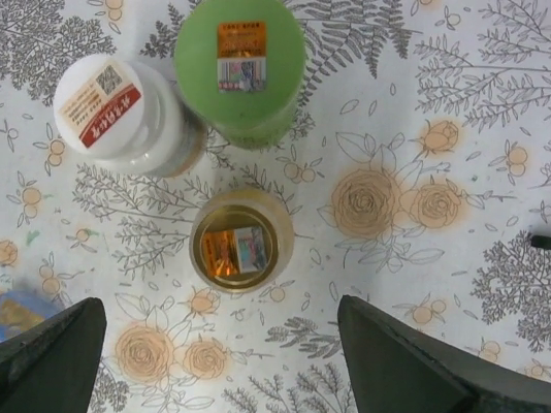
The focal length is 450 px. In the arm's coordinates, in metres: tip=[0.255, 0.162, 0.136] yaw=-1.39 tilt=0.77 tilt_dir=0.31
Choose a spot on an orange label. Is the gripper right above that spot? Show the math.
Orange label: pixel (101, 102)
Where the gripper would land: (232, 286)
Error right in the picture ≈ -0.050 m
Error up in the picture ≈ 0.073 m
Picture right, in the arm's axes = (cos(yaw), sin(yaw)) = (cos(-1.39), sin(-1.39)) = (0.180, -0.984)
Picture up, in the arm's axes = (-sin(yaw), cos(yaw)) = (0.984, 0.180)
Move = error right × picture right + error up × picture up = -0.050 × (0.180, -0.984) + 0.073 × (0.984, 0.180) = (0.063, 0.062) m
Target = tip + move = (0.255, 0.162) + (0.063, 0.062) = (0.318, 0.224) m
Distance to move = √(0.063² + 0.062²) = 0.088 m
Lined up (within 0.02 m)? 0.088 ≥ 0.02, so no
